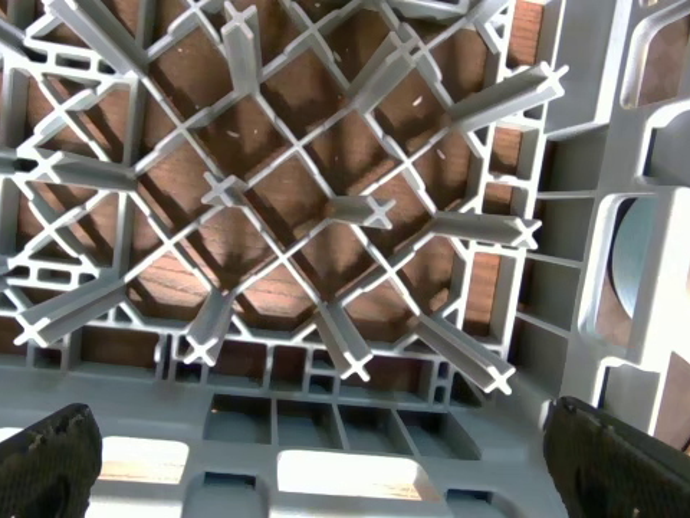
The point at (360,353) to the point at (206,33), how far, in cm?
16.5 cm
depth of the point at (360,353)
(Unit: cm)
16.9 cm
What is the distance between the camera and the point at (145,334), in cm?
23.4 cm
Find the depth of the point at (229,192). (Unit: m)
0.153 m
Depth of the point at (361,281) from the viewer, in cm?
24.4 cm
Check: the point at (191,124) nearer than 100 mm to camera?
No
